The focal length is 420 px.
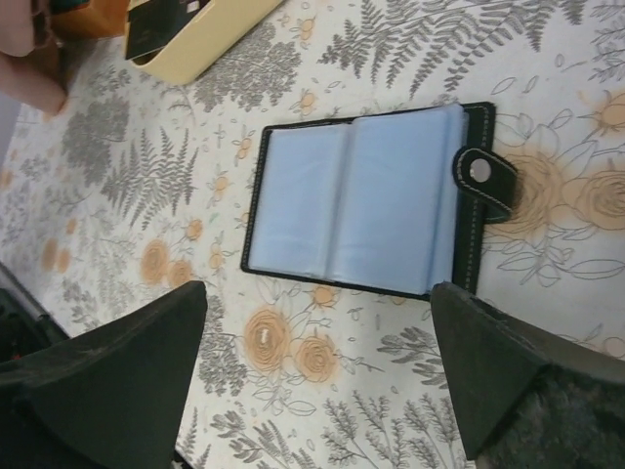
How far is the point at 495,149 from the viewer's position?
0.21 m

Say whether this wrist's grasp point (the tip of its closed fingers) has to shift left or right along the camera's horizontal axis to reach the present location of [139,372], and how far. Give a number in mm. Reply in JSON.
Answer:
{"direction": "left", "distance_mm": 40}

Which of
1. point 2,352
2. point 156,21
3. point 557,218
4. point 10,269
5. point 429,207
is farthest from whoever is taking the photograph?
point 10,269

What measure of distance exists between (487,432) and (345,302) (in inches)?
5.95

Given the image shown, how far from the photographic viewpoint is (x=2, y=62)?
0.46 m

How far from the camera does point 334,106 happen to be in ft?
0.90

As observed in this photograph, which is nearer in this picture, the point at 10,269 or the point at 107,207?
the point at 107,207

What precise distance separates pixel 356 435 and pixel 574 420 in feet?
0.60

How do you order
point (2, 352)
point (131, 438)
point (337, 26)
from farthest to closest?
point (2, 352), point (337, 26), point (131, 438)

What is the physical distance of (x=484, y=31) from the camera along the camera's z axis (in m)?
0.22

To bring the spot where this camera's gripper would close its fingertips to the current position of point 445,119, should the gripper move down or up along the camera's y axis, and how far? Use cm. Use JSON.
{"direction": "up", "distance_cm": 7.9}

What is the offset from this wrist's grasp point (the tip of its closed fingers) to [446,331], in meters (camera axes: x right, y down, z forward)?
(0.039, 0.009, -0.023)

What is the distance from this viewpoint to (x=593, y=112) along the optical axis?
18.5 centimetres

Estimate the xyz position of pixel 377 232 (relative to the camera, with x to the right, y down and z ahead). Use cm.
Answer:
(3.5, -0.1, 22.8)

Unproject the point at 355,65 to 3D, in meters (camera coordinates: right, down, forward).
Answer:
(0.028, -0.108, 0.271)

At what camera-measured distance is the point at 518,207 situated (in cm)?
19.7

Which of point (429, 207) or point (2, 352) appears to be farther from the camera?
point (2, 352)

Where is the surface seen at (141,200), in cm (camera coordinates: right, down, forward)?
(-15.9, -3.1, 39.5)

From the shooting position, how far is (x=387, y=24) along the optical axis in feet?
0.86

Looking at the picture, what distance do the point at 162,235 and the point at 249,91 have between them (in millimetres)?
142

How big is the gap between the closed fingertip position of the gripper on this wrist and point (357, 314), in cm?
9.6

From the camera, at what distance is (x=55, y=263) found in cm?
48.2

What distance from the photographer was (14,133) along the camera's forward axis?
2.111ft

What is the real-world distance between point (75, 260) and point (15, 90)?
0.731ft

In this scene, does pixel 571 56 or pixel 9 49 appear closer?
pixel 571 56

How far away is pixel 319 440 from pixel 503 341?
181 mm

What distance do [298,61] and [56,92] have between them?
395 mm
